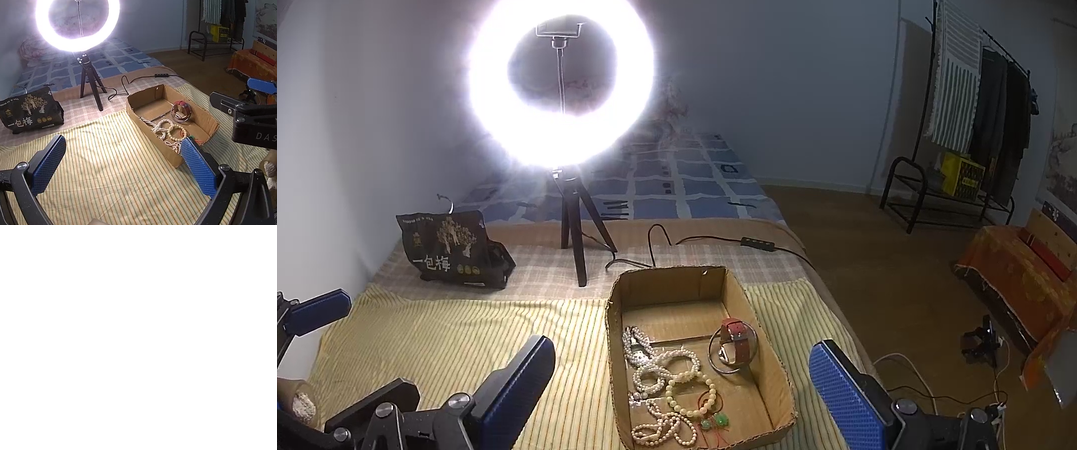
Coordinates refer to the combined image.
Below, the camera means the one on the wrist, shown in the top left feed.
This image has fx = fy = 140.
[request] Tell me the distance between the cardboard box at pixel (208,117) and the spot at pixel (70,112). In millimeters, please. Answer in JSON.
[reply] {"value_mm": 474}
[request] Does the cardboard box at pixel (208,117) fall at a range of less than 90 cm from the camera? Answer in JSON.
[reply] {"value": true}
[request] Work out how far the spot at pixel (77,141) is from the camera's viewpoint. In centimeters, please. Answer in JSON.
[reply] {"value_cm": 38.3}
